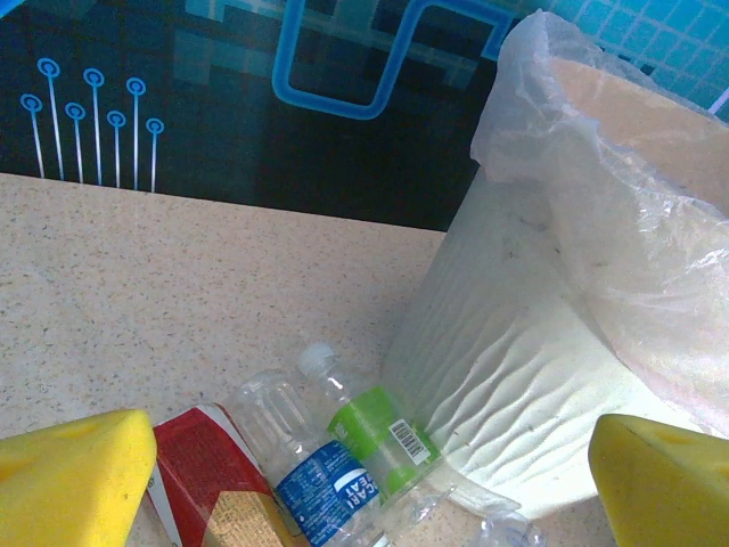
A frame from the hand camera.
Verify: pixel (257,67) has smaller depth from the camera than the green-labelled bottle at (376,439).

no

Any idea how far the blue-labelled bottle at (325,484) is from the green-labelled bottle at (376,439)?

roughly 5.6 cm

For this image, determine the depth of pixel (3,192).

roughly 44.8 cm

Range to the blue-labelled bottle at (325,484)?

roughly 28.9 cm

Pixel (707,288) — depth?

roughly 17.4 cm

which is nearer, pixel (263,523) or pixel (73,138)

pixel (263,523)

